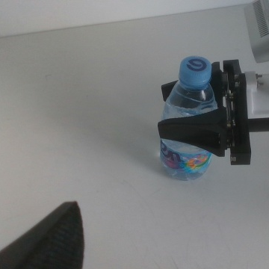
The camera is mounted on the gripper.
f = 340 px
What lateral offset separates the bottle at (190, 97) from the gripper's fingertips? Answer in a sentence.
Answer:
With respect to the gripper tips, the lateral displacement of the bottle at (190, 97) is 0.008 meters to the right.
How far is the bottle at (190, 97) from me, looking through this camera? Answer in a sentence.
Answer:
Along the camera's viewing axis, the bottle at (190, 97) is 0.328 meters out.
